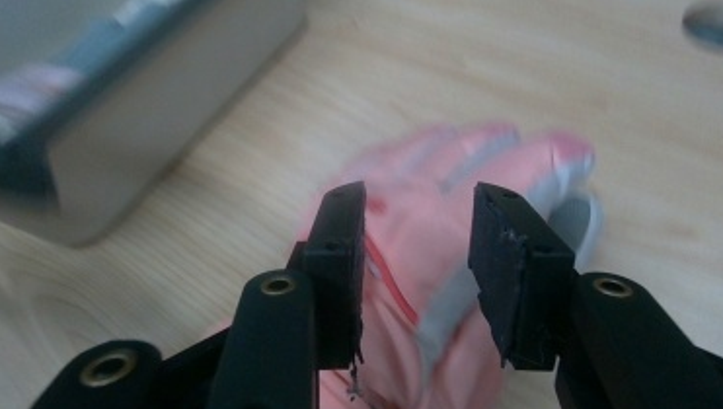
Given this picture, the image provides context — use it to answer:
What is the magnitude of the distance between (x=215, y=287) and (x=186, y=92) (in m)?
0.124

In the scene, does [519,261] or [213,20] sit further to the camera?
[213,20]

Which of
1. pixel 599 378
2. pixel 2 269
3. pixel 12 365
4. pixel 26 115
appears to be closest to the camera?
pixel 599 378

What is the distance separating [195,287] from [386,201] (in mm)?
126

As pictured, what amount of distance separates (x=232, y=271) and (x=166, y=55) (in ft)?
0.426

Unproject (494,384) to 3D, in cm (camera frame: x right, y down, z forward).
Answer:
(5.5, 7.5, 17.4)

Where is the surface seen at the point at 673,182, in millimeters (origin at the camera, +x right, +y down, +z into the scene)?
(174, -12, 227)

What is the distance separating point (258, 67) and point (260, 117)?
0.043 metres

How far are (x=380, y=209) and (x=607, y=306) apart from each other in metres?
0.133

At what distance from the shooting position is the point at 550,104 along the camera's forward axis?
26.6 centimetres

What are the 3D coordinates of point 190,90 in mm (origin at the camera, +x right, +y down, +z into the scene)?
(-109, -73, 272)

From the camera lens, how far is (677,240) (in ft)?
0.695

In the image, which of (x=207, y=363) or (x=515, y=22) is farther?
(x=515, y=22)

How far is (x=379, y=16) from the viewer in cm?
33.4

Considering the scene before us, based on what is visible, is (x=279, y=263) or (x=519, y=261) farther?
(x=279, y=263)

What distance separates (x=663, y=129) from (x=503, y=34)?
12.5 centimetres

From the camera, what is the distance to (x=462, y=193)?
7.57 inches

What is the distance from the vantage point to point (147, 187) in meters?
0.281

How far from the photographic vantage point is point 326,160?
0.894 feet

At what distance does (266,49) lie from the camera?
1.023ft

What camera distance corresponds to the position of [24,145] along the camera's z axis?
0.200m

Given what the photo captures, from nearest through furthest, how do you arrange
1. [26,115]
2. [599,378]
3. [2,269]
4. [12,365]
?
1. [599,378]
2. [26,115]
3. [12,365]
4. [2,269]

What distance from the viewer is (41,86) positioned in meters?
0.303
